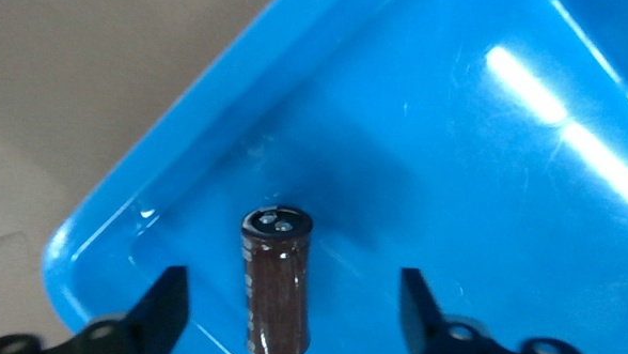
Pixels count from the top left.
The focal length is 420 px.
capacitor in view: YES
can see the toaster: NO
